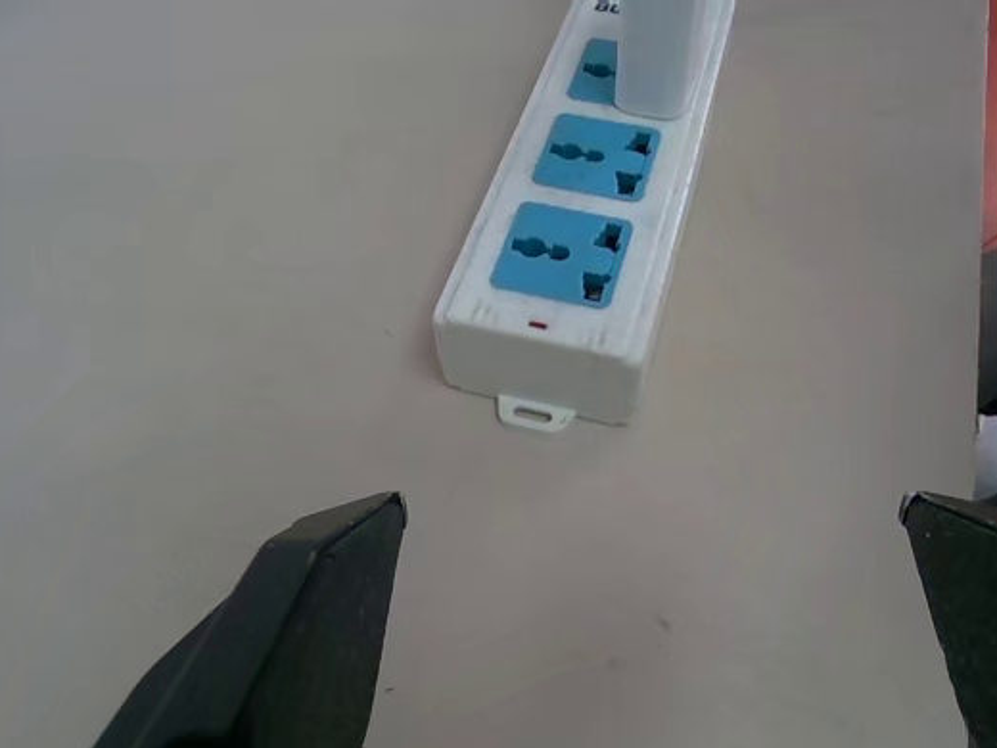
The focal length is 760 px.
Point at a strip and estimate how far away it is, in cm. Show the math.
Location: (576, 210)
Edge pixels: (497, 170), (685, 217)
Span in the image = sqrt((685 - 497)^2 + (217 - 170)^2) = 194 px
Physical span: about 5.4 cm
Depth = focal length * physical span / span in the image = 760 * 5.4 / 194 = 21.2 cm
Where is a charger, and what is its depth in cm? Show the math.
Location: (662, 56)
Edge pixels: (617, 57), (692, 60)
Span in the image = sqrt((692 - 617)^2 + (60 - 57)^2) = 75 px
Physical span: about 2.1 cm
Depth = focal length * physical span / span in the image = 760 * 2.1 / 75 = 21.3 cm
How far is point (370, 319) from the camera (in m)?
0.223
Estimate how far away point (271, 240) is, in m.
0.237
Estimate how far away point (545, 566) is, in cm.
18.8
